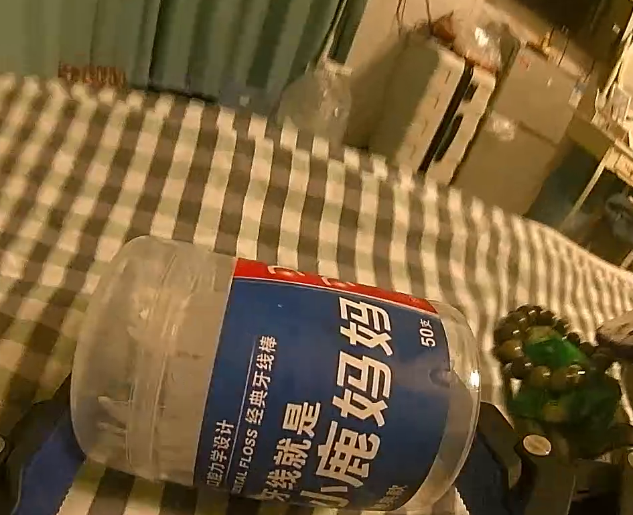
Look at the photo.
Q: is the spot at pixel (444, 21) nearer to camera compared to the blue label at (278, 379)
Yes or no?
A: No.
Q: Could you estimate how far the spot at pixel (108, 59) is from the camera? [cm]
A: Around 133.5 cm.
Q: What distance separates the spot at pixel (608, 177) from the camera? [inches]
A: Around 58.2 in.
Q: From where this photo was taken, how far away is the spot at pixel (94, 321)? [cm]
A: Around 7.7 cm.
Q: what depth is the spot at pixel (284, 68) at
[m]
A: Around 1.680 m.
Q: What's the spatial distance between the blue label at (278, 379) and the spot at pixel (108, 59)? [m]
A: Around 1.690 m.
